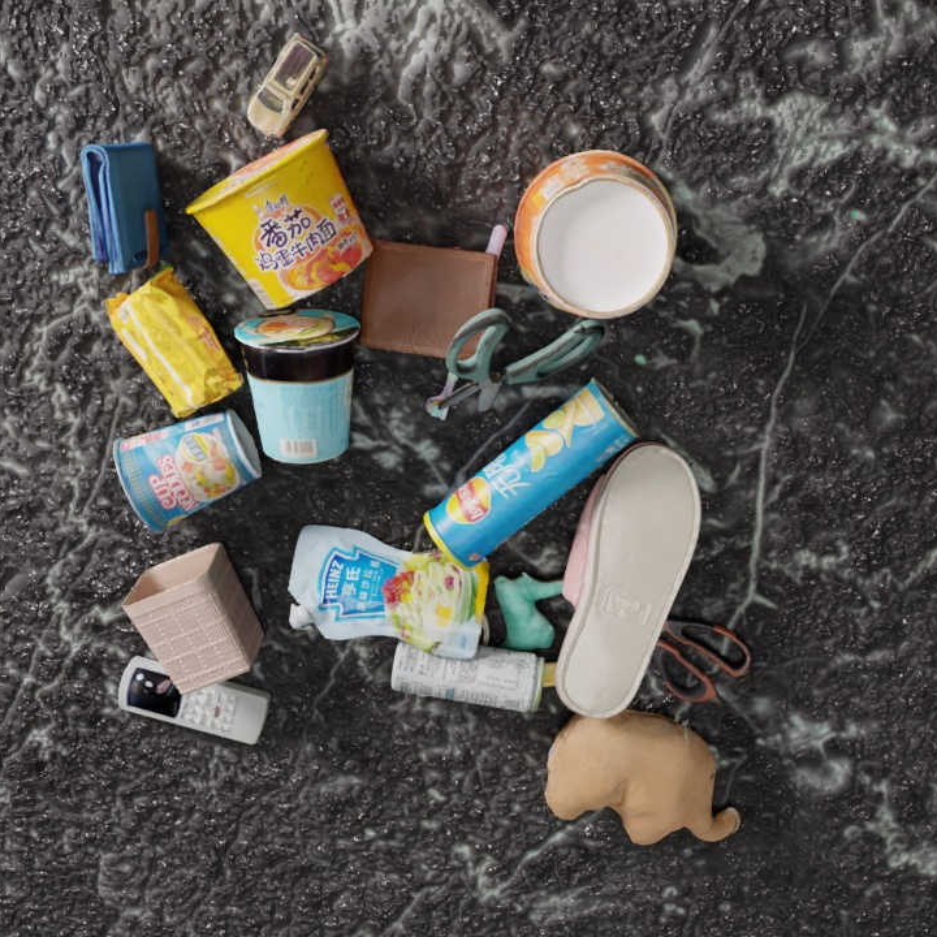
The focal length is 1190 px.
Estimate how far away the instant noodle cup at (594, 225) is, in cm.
104.4
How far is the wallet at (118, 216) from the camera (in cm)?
102.2
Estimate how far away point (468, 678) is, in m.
1.149
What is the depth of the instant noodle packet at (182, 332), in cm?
108.5
